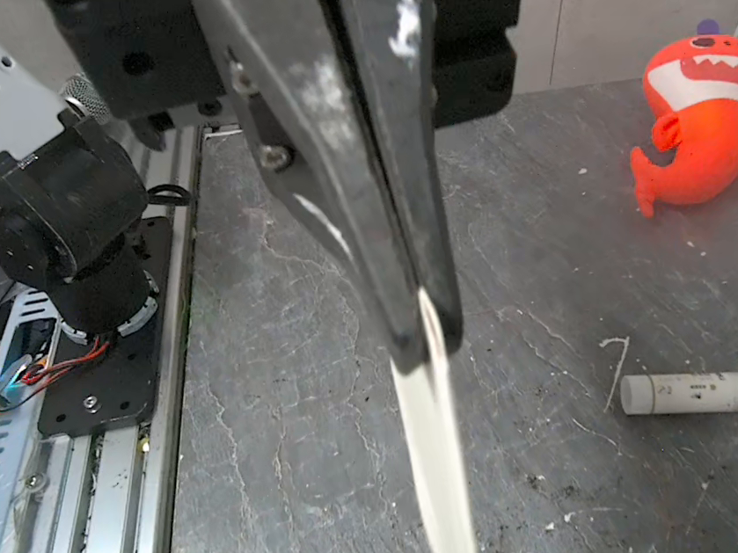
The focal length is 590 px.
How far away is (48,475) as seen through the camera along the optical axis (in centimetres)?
41.7

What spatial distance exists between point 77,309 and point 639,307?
41.9cm

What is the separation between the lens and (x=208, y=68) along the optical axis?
0.458 ft

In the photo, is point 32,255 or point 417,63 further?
point 32,255

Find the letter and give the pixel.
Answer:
(442, 477)

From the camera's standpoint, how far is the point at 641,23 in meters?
0.728

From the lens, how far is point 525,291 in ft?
1.564

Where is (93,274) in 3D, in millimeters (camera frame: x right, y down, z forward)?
(-185, -1, 444)

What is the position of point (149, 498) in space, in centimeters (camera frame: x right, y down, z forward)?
(-13.4, 13.2, 39.9)

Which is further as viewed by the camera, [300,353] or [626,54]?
[626,54]

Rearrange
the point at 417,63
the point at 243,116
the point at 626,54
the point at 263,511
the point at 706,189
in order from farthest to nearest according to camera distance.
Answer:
1. the point at 626,54
2. the point at 706,189
3. the point at 263,511
4. the point at 243,116
5. the point at 417,63

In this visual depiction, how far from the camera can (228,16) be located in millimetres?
105

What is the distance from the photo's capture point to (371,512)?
372mm

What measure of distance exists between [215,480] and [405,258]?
344mm

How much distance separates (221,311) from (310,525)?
0.619ft

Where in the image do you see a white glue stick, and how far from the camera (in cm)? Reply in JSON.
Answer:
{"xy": [693, 391], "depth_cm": 37.2}

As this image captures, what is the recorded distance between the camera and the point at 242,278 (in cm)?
51.9

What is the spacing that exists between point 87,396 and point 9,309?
0.414 feet

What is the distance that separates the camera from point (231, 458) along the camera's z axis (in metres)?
0.411
